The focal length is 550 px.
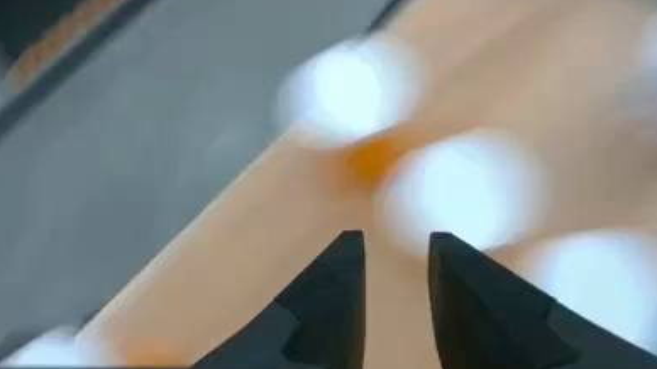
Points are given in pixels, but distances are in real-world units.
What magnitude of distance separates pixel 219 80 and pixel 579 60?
131.6cm

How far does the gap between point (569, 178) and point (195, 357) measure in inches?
7.82

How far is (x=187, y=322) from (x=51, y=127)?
147.6 centimetres

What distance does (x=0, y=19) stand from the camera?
1.721 meters

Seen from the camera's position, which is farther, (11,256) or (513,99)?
(11,256)

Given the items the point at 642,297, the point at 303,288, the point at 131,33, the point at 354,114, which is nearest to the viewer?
the point at 303,288

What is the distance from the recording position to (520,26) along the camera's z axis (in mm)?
293

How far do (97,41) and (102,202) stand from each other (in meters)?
0.521

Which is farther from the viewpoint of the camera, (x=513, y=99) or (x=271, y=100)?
(x=271, y=100)

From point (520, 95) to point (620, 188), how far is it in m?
0.067

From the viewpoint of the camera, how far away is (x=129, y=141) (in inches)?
58.43

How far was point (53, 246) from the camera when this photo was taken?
141.1 cm

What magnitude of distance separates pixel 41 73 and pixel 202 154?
603 millimetres

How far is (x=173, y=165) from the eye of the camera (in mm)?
1434

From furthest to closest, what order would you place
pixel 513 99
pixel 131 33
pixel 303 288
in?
pixel 131 33 → pixel 513 99 → pixel 303 288

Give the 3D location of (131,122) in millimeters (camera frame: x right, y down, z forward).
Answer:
(-535, -170, 1504)

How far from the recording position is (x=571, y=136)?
26.8 centimetres

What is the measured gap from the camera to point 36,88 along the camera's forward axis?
160.3cm

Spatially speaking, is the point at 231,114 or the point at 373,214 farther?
the point at 231,114

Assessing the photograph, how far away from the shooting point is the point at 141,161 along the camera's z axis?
4.766 feet

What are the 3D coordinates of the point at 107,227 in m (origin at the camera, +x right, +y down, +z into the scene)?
(-0.553, 0.107, 1.400)

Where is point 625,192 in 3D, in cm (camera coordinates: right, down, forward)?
(14.2, 0.4, 25.6)

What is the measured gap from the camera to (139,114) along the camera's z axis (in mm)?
1508
